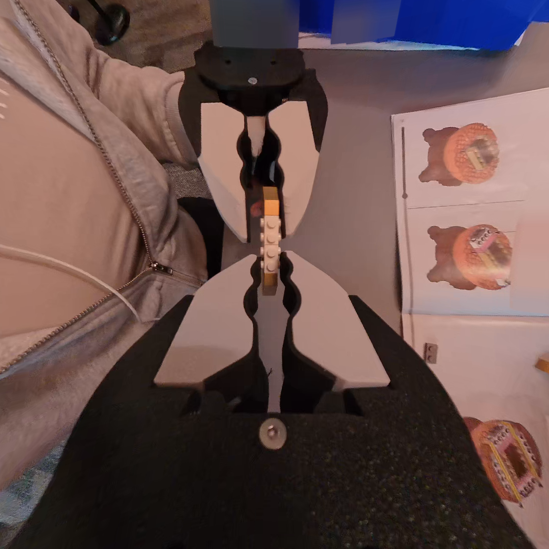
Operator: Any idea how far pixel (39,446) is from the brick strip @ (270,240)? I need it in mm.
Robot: 254 millimetres
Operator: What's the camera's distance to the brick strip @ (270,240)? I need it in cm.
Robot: 13 centimetres
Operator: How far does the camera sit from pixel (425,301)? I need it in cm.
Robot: 20 centimetres
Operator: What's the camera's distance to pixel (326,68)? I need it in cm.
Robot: 25 centimetres
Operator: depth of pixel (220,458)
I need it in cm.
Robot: 5 centimetres
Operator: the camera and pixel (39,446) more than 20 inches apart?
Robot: No
